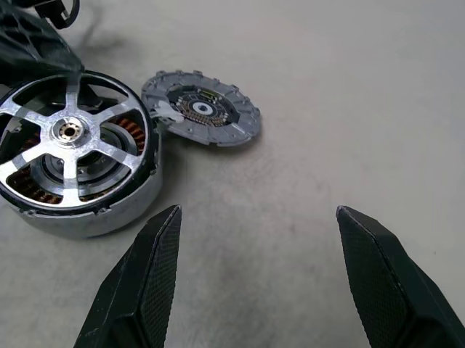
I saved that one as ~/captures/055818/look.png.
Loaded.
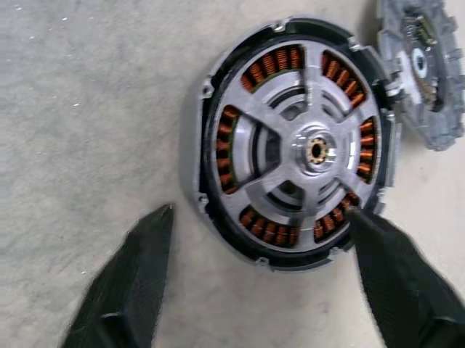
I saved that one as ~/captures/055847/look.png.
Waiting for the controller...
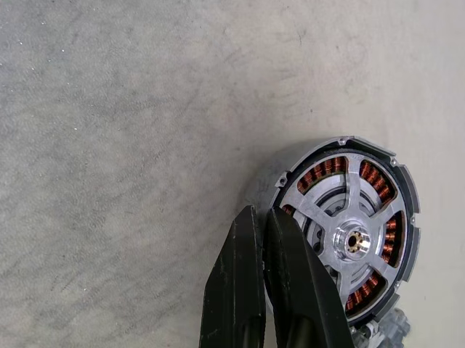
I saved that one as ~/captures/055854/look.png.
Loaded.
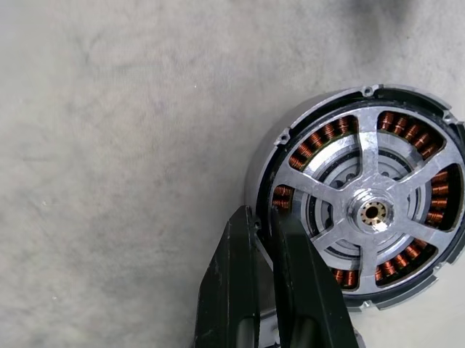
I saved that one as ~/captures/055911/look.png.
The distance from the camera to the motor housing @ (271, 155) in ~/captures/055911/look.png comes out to 100 mm.
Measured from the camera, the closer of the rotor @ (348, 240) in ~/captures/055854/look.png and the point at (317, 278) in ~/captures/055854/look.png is the point at (317, 278) in ~/captures/055854/look.png.
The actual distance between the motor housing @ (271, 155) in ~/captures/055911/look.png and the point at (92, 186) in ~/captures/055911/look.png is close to 65 mm.
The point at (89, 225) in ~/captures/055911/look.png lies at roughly 103 mm from the camera.
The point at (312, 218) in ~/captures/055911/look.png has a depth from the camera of 102 mm.
